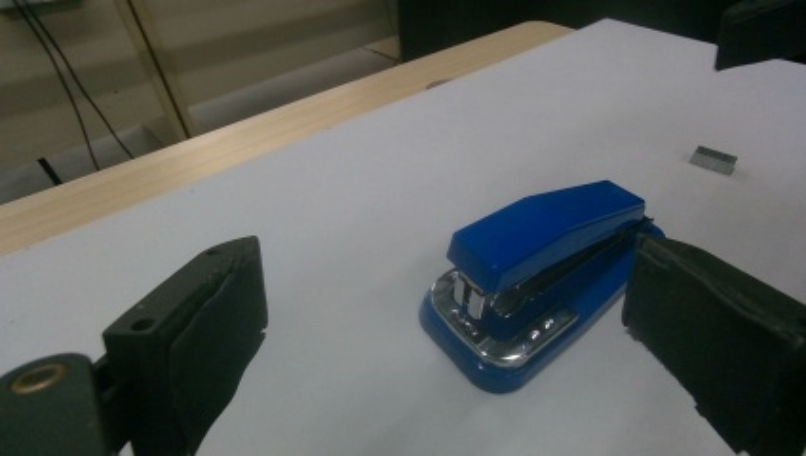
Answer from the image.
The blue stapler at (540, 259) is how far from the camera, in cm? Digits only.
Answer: 15.3
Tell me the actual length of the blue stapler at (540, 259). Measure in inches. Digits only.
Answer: 4.5
